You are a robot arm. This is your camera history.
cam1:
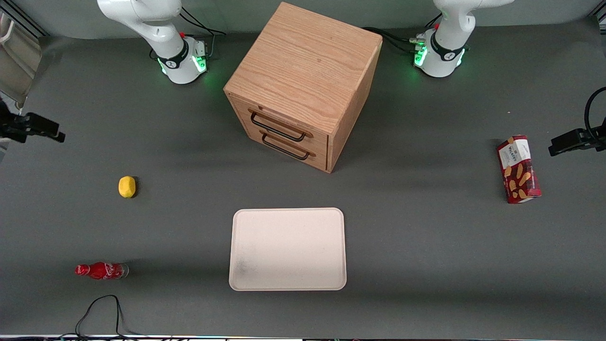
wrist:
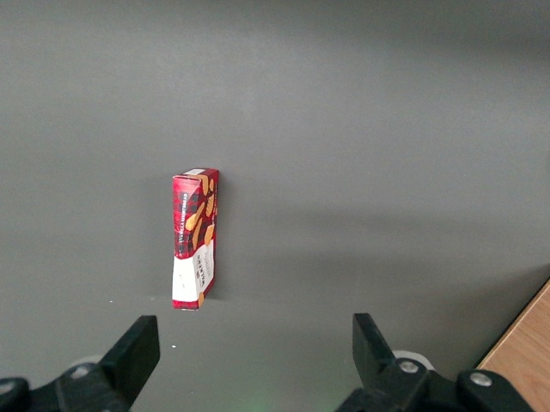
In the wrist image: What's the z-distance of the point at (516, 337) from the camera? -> about 565 mm
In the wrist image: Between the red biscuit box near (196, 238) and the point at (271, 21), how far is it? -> about 330 mm
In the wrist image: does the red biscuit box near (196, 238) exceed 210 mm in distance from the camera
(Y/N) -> Y
